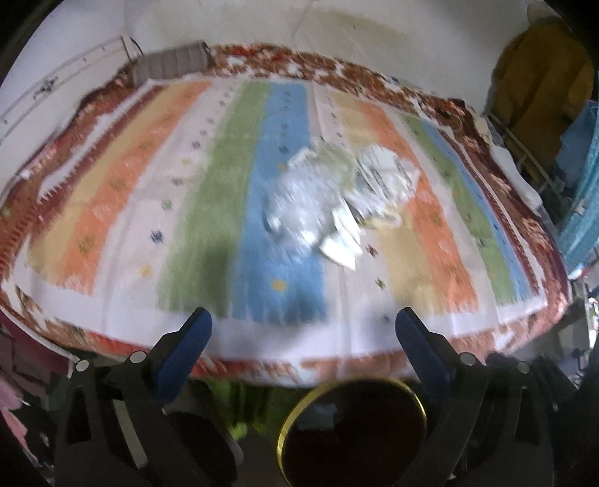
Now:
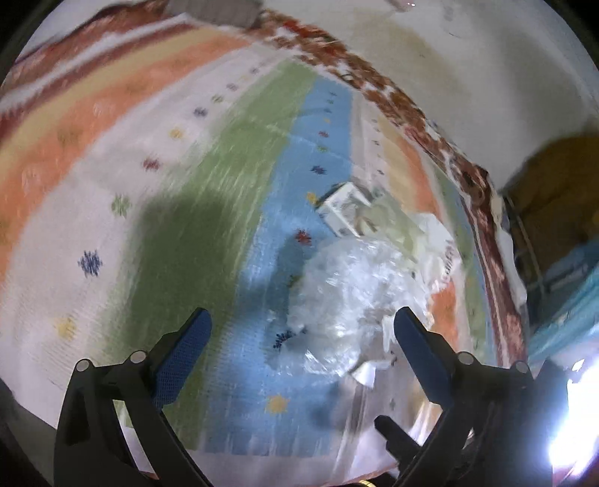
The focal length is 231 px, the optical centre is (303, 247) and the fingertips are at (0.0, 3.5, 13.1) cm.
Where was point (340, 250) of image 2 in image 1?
[286, 178]
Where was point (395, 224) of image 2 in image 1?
[337, 161]
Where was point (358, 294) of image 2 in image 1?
[304, 198]
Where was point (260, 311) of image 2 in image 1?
[259, 231]
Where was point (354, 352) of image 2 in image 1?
[313, 232]
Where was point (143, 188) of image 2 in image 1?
[178, 194]
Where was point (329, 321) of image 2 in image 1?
[290, 217]
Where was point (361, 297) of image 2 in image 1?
[306, 199]
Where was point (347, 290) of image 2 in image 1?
[296, 198]
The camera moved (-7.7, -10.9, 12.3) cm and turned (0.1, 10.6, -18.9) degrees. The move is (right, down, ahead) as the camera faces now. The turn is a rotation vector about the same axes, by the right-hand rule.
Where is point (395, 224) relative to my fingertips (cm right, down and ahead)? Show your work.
Match in image 1: (337, 161)
Lens distortion: small
Without the rotation = (337, 161) rotated by (-0.1, -10.6, 18.9) degrees = (320, 172)
Parallax in x = 320 - 395 = -75 px
Pixels from centre = 320 - 303 = 17 px
Depth = (focal length × move right - pixels from centre × move ahead) / parallax = (231 × (-7.7) - 17 × 12.3) / (-75) = (-1778.7 - 209.1) / (-75) = -1987.8 / (-75) = 26.5 cm
Right of the camera ≈ 11.2 cm
Down from the camera ≈ -2.8 cm
Offset = (right, down, depth) - fingertips = (11.2, -2.8, 26.5) - (0.0, 3.5, 13.1) = (11.2, -6.3, 13.4) cm
Between the fingers? no
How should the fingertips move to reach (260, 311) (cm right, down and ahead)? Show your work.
Match in image 1: (259, 231)
Lens distortion: small
Without the rotation = (259, 231) rotated by (-0.1, -10.6, 18.9) degrees = (221, 209)
Parallax in y = 209 - 311 = -102 px
Pixels from centre = 209 - 247 = -38 px
Depth = (focal length × move down - pixels from centre × move ahead) / parallax = (231 × (-10.9) - (-38) × 12.3) / (-102) = (-2517.9 - (-467.4)) / (-102) = -2050.5 / (-102) = 20.1 cm
Right of the camera ≈ -3.9 cm
Down from the camera ≈ 5.8 cm
Offset = (right, down, depth) - fingertips = (-3.9, 5.8, 20.1) - (0.0, 3.5, 13.1) = (-3.9, 2.3, 7.0) cm
Between the fingers? no
